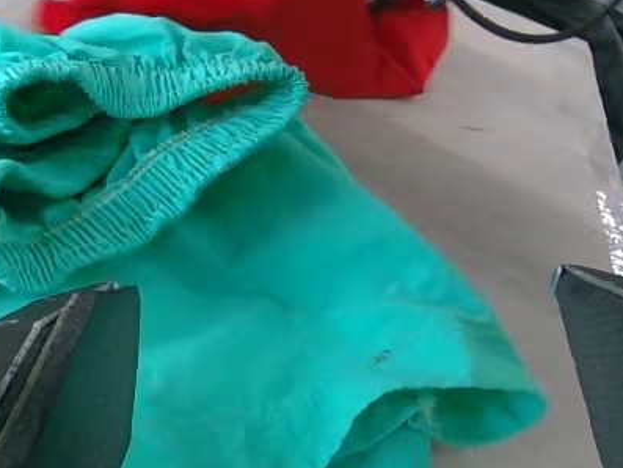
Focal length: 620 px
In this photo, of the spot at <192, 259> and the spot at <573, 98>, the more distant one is the spot at <573, 98>.
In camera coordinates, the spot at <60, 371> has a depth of 6.4 cm.
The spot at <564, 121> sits 44.6 cm from the camera.
